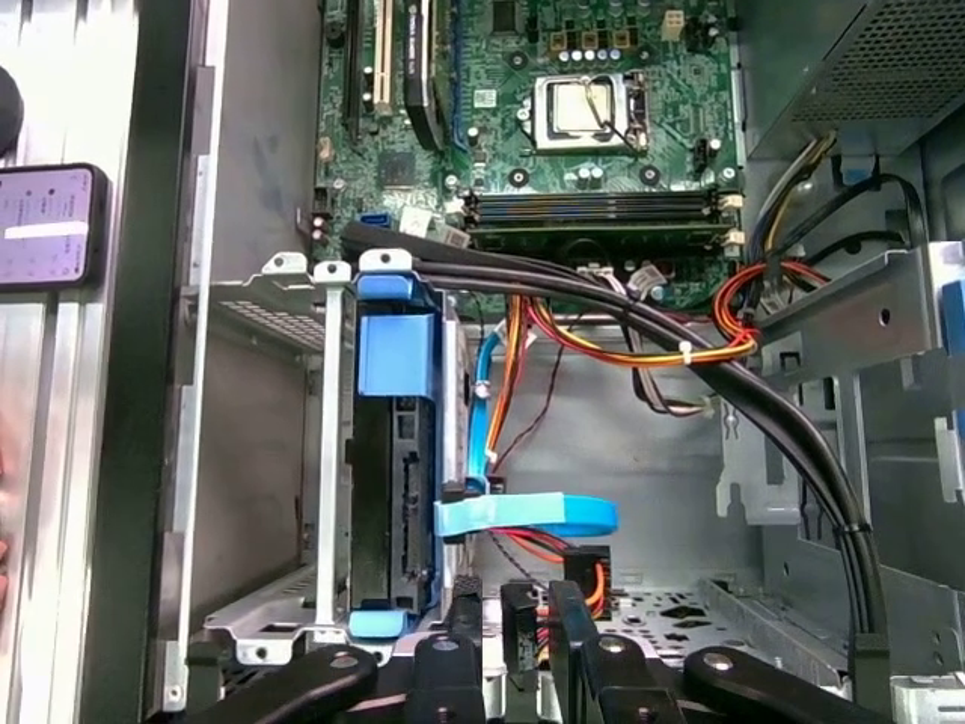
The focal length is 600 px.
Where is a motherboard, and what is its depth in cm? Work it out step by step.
Location: (561, 131)
Edges: (318, 154), (739, 154)
Apparent span = 739 - 318 = 421 px
Real span ~ 24.3 cm
Distance from the camera = focal length * real span / apparent span = 600 * 24.3 / 421 = 34.6 cm
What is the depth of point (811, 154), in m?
0.32
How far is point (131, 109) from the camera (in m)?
0.19
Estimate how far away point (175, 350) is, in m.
0.18
